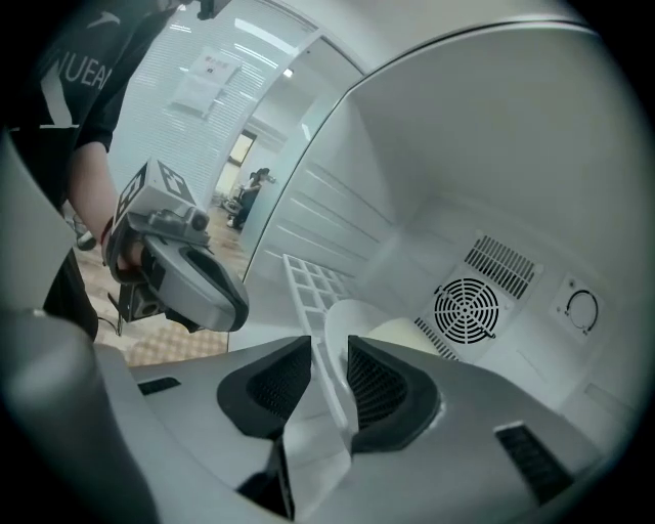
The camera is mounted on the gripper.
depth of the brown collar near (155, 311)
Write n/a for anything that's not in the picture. n/a
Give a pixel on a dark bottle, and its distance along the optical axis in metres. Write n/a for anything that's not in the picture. n/a
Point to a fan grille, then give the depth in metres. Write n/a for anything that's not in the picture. (466, 308), 0.151 m
